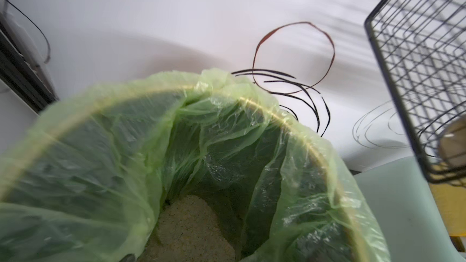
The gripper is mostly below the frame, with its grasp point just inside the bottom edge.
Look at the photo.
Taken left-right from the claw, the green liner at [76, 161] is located 0.088 m left.
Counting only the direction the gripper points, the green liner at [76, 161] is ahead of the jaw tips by 0.034 m.
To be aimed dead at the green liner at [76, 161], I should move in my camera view up.
